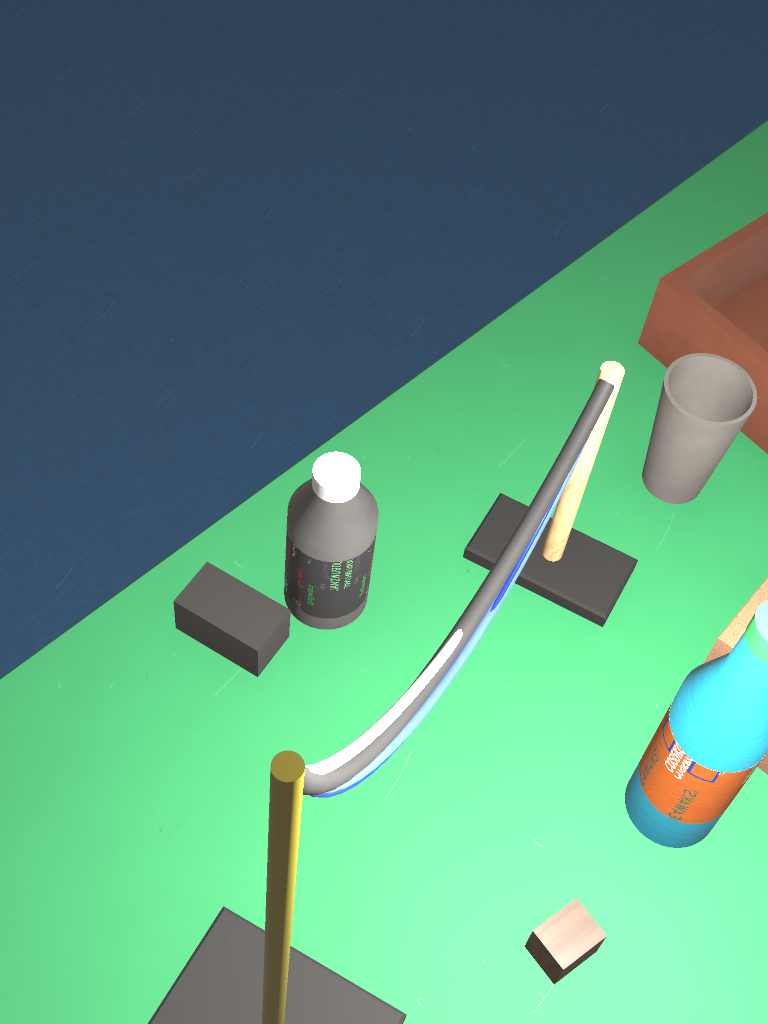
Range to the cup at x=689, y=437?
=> 0.960 metres.
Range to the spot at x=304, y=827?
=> 0.864 metres.
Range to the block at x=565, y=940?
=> 0.806 metres.
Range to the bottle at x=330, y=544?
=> 0.864 metres.
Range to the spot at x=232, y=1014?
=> 0.781 metres.
